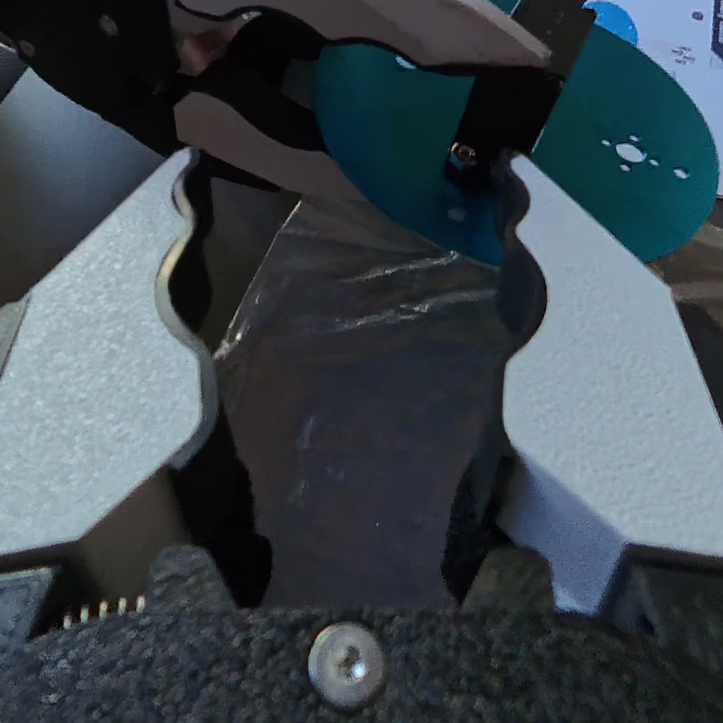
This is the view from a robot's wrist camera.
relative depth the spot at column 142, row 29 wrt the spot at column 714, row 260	-65 millimeters
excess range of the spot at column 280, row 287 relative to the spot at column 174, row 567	161 millimeters
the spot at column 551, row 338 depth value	86 millimeters
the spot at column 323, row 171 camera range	174 millimeters
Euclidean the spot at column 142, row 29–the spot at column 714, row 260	206 millimeters
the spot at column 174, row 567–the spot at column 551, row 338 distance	52 millimeters
